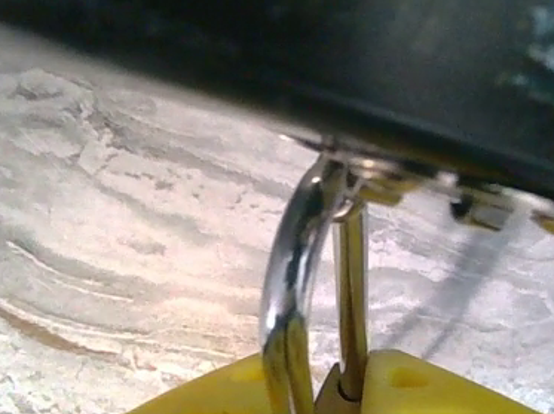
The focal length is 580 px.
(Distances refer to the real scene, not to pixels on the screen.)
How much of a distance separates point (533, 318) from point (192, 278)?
0.09 meters

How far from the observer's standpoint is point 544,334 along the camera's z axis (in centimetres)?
14.9

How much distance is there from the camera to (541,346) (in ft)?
0.49

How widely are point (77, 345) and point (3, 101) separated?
1.82 inches

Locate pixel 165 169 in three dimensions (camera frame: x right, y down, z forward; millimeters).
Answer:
(-21, -7, 111)

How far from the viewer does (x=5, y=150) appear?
0.335 feet

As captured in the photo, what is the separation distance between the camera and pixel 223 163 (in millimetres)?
114

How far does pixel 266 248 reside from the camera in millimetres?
120

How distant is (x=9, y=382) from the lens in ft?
0.36

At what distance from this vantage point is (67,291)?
0.11m

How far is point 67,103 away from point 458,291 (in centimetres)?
9.5

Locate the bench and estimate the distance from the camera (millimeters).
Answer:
(30, 193), 105 millimeters

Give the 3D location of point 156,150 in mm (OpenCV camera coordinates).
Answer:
(-22, -11, 110)

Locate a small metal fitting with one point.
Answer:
(351, 181)

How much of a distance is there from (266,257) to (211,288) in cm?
1.3

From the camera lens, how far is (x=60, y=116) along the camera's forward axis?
103 millimetres

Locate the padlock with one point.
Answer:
[287, 290]
